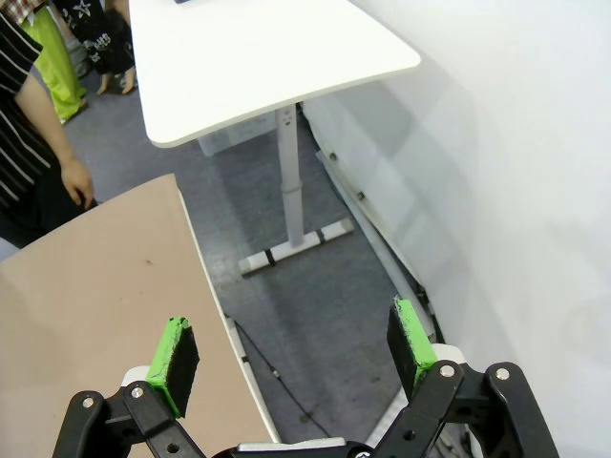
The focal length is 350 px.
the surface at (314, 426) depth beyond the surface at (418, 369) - 1.032 m
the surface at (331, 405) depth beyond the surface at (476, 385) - 1.077 m
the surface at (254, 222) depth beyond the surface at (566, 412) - 0.828 m
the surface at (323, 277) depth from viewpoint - 1.399 m
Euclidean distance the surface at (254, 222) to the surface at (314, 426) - 0.884 m
